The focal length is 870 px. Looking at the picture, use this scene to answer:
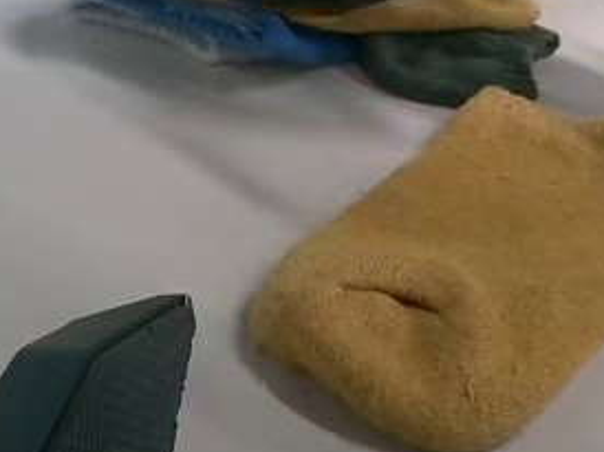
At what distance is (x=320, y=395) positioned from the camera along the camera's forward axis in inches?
7.18

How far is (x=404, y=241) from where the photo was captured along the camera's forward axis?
225mm

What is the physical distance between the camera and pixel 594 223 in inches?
9.47

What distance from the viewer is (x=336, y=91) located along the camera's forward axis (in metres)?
0.302

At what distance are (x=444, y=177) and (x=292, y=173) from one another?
0.146 feet

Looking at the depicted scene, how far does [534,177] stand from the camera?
0.843 feet

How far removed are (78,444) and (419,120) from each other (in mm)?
232

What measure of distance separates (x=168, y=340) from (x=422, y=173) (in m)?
0.166

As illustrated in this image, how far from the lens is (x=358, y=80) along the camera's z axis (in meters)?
0.310

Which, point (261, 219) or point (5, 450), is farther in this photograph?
point (261, 219)

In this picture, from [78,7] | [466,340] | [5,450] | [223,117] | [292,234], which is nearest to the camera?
[5,450]

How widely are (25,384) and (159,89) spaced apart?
228mm

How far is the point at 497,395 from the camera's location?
7.09 inches

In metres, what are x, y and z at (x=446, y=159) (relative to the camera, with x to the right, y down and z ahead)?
(0.044, -0.020, 0.261)

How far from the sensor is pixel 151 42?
1.052 feet

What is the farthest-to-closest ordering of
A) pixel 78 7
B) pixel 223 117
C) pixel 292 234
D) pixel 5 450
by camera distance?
1. pixel 78 7
2. pixel 223 117
3. pixel 292 234
4. pixel 5 450

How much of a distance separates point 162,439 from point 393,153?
0.619ft

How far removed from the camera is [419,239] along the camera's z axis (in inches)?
8.94

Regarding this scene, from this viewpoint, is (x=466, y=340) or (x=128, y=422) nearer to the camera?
(x=128, y=422)

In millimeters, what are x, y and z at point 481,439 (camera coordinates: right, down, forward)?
(37, 44, 171)

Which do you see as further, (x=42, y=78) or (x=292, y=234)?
(x=42, y=78)

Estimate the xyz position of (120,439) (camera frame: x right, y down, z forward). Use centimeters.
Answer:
(-1.7, 2.0, 8.1)

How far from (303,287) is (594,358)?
0.070 metres
